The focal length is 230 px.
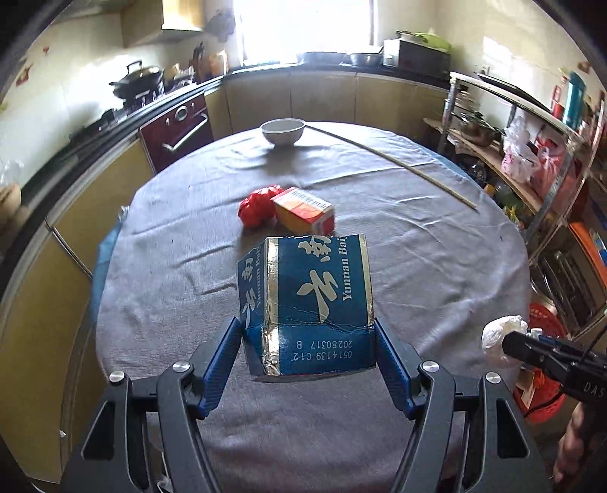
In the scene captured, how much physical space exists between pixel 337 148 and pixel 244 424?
0.59m

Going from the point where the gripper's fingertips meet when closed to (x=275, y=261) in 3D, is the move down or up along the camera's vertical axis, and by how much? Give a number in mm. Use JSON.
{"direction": "up", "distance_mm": 34}

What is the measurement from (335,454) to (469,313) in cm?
23.5

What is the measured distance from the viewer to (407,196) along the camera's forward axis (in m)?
0.40

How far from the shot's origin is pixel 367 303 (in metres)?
0.11

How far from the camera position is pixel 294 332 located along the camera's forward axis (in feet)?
0.31

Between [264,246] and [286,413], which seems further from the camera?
[286,413]

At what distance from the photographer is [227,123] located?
4.280ft

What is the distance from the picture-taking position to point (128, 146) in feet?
1.59

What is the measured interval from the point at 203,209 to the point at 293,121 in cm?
35.5

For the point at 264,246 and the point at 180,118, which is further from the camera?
the point at 180,118

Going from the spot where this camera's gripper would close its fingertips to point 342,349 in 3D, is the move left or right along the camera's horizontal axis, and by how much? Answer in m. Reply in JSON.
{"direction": "right", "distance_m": 0.018}

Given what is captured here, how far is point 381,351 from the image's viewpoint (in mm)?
95

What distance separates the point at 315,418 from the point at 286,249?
0.582 feet

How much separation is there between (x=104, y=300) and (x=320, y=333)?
1.218 ft

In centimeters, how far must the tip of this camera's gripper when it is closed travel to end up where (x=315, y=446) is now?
14.7

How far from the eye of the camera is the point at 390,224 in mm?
353

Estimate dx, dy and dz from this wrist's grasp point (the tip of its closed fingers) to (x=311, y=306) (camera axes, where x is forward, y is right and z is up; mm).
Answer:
(-29, 4, 15)

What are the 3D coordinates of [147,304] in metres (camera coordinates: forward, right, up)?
(0.272, -0.220, -0.062)

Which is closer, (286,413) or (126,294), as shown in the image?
(286,413)

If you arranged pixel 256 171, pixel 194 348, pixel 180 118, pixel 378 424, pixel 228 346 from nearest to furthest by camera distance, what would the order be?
pixel 228 346 < pixel 378 424 < pixel 194 348 < pixel 256 171 < pixel 180 118

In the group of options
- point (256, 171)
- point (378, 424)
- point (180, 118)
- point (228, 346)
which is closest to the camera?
point (228, 346)

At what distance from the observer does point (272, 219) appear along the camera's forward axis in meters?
0.37

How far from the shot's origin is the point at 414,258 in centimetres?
30.8

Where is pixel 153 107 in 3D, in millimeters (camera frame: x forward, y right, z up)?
(559, -527, 539)

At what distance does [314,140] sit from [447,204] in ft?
1.27

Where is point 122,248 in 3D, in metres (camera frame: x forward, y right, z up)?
(0.341, -0.338, 0.023)
